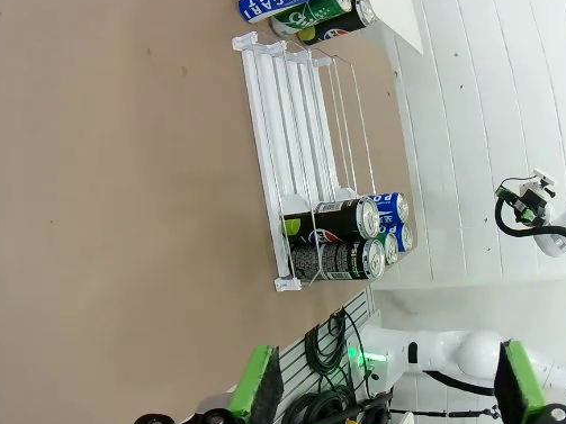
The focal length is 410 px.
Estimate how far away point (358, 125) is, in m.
0.88
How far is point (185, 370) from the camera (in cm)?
43.2
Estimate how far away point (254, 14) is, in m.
0.55
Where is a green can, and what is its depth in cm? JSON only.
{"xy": [335, 2], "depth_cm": 55.4}
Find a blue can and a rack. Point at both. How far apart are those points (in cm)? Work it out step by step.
Blue can: at (393, 207), depth ≈ 66.9 cm
Rack: at (286, 73), depth ≈ 64.6 cm
Difference across the image ≈ 28.9 cm
Depth difference = 66.9 − 64.6 = 2.3 cm
Total distance = √(difference across the image² + depth difference²) = √(28.9² + 2.3²) = 29.0 cm
